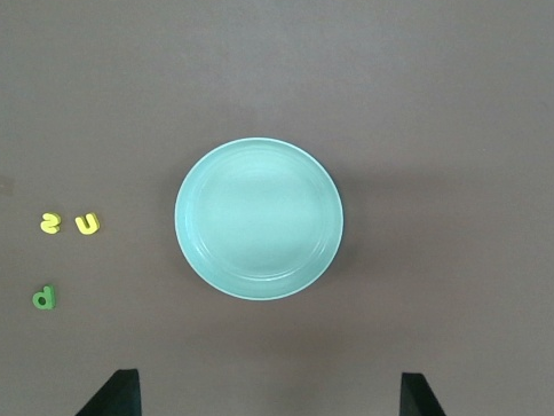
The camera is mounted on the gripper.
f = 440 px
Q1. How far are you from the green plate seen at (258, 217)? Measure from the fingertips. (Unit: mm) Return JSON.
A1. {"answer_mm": 388}

